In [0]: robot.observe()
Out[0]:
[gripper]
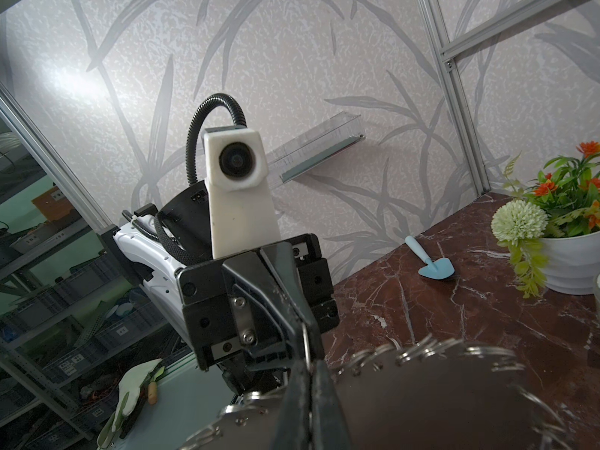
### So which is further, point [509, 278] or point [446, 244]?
point [446, 244]

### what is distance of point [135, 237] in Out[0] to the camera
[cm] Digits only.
40.1

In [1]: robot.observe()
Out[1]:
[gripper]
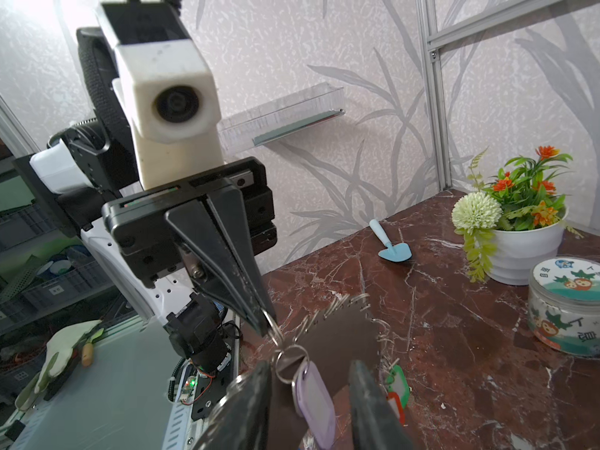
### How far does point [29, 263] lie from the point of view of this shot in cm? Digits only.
195.5

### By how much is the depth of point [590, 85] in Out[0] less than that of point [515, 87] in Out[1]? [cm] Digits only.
9.2

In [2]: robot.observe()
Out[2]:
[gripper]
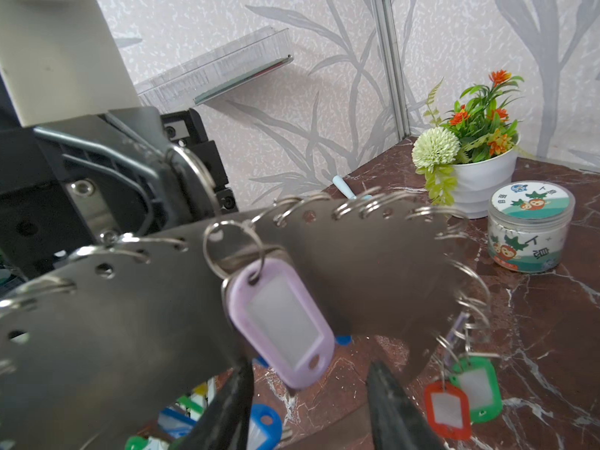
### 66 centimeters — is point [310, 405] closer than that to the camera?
yes

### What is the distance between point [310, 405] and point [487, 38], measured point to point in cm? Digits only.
70.1

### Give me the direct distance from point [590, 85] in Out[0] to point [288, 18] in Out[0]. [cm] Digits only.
64.1

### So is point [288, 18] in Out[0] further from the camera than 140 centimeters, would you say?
no

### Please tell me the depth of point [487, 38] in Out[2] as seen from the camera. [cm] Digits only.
50.2

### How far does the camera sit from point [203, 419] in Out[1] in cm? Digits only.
43.1

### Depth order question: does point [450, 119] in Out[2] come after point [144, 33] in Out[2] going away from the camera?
no

